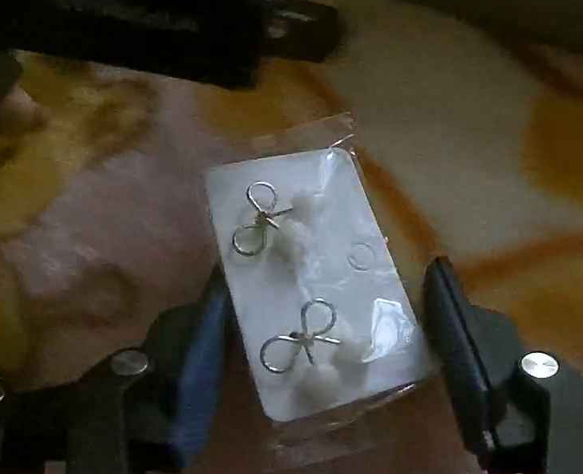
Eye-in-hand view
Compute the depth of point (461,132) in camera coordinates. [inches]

It's about 5.7 inches away.

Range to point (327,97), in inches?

Looks like 6.4 inches.

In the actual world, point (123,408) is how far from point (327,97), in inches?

Just about 4.9 inches.

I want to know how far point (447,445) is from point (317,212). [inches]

I'd say 2.6 inches.

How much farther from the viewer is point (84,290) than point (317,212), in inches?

Point (84,290) is 0.9 inches farther back.

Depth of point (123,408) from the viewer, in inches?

Point (123,408) sits about 2.9 inches away.

